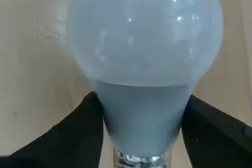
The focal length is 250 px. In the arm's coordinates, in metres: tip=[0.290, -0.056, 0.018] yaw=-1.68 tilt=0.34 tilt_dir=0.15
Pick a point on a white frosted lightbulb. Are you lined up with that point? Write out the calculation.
White frosted lightbulb: pixel (145, 20)
Spot straight below the gripper: (150, 106)
Gap right in the picture: about -0.003 m
Gap up in the picture: about 0.034 m
Picture right, in the arm's axes = (cos(yaw), sin(yaw)) = (cos(-1.68), sin(-1.68)) = (-0.109, -0.994)
Picture up, in the arm's axes = (-sin(yaw), cos(yaw)) = (0.994, -0.109)
Move = gap right * picture right + gap up * picture up = -0.003 * (-0.109, -0.994) + 0.034 * (0.994, -0.109) = (0.034, -0.001) m
Target = tip + move = (0.290, -0.056) + (0.034, -0.001) = (0.324, -0.057) m
Distance to move = sqrt(0.034^2 + (-0.001)^2) = 0.034 m
Lined up (within 0.02 m)? 0.034 >= 0.02, so no
